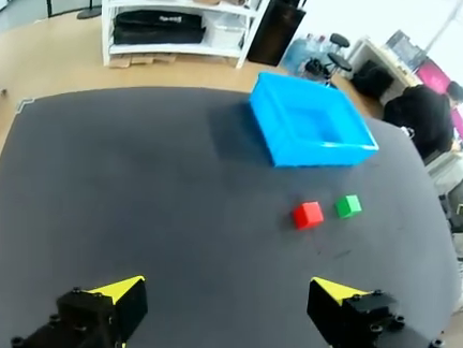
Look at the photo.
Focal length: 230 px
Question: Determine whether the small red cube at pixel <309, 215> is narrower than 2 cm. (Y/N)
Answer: N

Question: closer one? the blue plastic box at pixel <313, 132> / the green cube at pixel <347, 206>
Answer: green cube

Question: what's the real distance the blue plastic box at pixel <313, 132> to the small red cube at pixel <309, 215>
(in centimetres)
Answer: 21.0

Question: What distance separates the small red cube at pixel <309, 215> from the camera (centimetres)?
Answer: 29.8

